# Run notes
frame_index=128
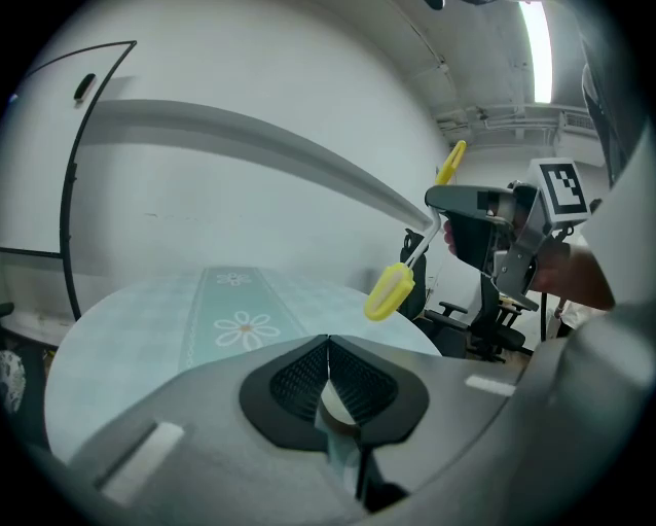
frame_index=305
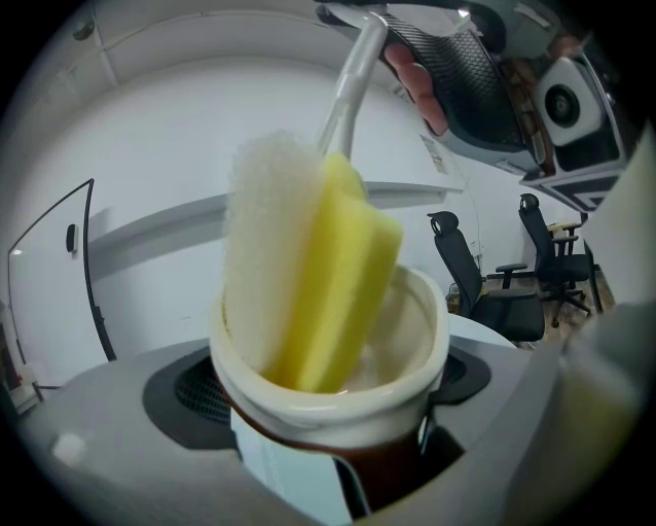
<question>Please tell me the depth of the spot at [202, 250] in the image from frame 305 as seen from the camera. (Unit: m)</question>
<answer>0.74</answer>
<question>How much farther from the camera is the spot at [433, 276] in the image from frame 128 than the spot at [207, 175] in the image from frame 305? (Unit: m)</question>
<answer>1.83</answer>
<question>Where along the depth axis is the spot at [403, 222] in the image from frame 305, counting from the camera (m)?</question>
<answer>1.38</answer>
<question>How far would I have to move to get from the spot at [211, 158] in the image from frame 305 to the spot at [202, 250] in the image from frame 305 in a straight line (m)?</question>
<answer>0.52</answer>
